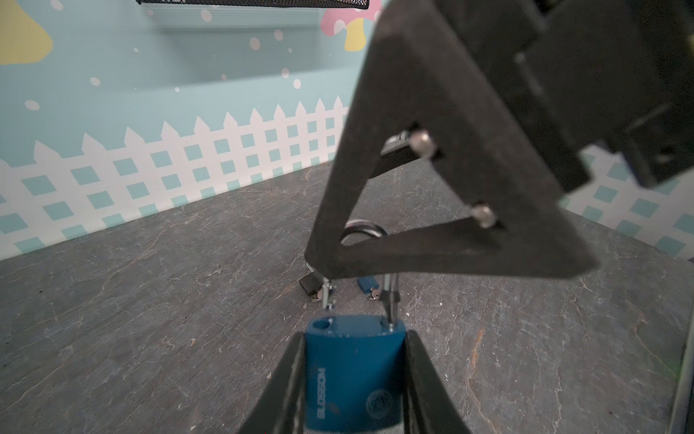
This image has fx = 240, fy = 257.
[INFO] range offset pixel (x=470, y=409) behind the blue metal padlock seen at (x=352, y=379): 7.0 inches
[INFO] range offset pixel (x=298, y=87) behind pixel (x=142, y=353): 13.1 inches
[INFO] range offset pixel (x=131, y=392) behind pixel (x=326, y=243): 7.0 inches
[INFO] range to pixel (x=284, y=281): 14.9 inches
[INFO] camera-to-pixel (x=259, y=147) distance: 24.7 inches
